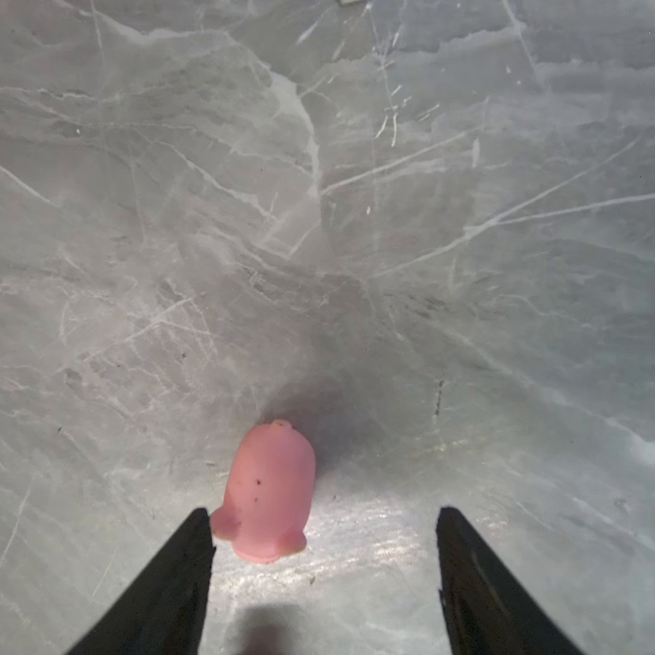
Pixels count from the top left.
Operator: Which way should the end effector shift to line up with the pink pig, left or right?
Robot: left
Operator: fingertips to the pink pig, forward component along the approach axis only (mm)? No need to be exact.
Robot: 17
